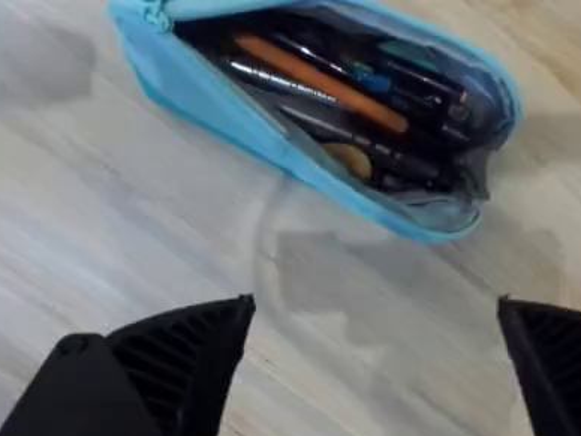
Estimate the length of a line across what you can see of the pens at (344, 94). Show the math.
True size ≈ 10.7 cm
Edge pixels: (239, 36), (406, 129)
Size in pixels = √((406 - 239)² + (129 - 36)²) = 191 px
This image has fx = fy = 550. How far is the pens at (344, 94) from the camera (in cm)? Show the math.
Distance = focal length · true size / size in pixels = 550 · 10.7 / 191 = 30.8 cm
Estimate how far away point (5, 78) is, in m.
0.350
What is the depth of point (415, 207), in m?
0.309
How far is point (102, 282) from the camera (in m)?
0.383
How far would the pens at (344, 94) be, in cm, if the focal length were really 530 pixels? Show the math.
Distance = focal length · true size / size in pixels = 530 · 10.7 / 191 = 29.7 cm
